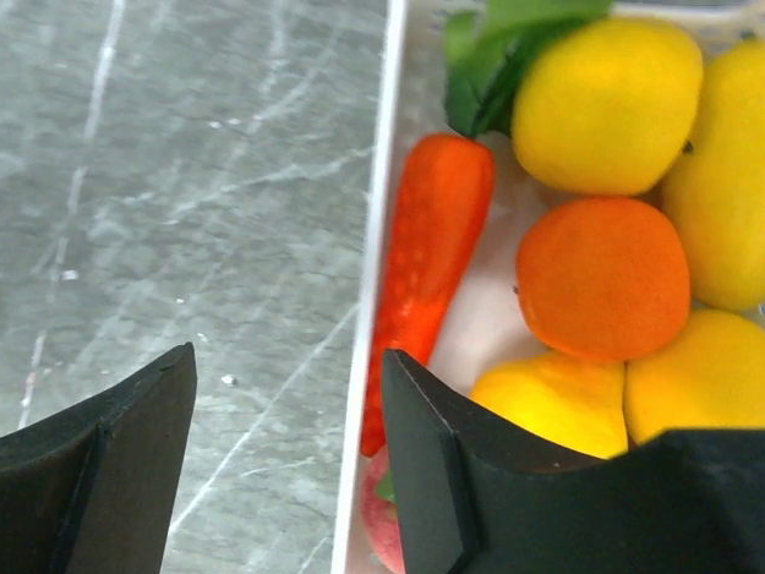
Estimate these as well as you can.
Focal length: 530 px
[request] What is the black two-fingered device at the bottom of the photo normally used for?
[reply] It is used to grasp and pick things up.
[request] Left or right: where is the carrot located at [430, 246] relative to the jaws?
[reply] right
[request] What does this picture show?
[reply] A two-fingered gripper is above the edge of a white container holding an orange carrot and several yellow, orange and pink fruits, with a grey marbled surface to the left.
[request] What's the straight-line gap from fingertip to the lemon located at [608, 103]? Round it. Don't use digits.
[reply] seventeen centimetres
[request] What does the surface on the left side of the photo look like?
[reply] Grey marble with white veins
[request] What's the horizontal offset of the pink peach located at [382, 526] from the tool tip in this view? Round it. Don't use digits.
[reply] right four centimetres
